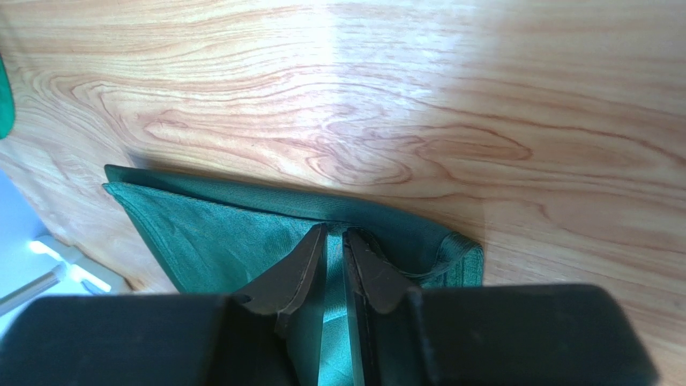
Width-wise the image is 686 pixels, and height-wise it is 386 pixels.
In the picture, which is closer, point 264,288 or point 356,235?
point 264,288

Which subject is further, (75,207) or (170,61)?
(75,207)

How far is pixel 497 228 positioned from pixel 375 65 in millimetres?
64

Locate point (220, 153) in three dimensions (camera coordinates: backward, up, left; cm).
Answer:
(-17.7, 2.0, 6.1)

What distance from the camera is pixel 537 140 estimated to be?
3.56 inches

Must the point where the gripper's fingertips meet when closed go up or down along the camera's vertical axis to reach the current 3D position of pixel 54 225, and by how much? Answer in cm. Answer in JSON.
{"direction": "down", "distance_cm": 4.1}

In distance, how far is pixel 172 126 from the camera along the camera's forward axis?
0.624ft

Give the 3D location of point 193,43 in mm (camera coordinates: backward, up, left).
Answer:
(-144, 63, 61)

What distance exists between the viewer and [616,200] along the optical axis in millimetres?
88

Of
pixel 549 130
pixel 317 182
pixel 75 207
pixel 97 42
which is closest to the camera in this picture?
pixel 549 130

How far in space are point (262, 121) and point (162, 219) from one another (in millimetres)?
139

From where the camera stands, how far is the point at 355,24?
0.10 metres

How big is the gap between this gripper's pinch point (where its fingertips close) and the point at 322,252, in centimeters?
2.6

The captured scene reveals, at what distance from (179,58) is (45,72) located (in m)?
0.17

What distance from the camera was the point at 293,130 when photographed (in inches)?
5.48

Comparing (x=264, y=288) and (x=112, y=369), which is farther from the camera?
(x=264, y=288)

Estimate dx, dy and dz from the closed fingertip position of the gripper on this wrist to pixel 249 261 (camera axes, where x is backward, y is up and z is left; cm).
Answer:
(-6.9, -2.7, 5.6)

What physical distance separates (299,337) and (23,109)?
405mm

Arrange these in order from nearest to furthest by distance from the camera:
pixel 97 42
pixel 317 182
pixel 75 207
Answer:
pixel 317 182, pixel 97 42, pixel 75 207

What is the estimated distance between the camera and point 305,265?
3.87 inches

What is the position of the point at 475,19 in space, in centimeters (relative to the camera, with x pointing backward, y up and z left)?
(-8.4, 4.2, -3.3)

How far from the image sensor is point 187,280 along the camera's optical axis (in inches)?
10.33

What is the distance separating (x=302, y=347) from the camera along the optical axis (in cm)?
7.2

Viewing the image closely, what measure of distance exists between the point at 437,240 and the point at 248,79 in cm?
9.6

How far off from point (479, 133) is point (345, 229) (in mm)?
70

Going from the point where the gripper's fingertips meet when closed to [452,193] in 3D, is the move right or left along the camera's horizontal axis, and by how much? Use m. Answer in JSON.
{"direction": "right", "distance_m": 0.038}

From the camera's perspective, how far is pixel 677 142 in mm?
75
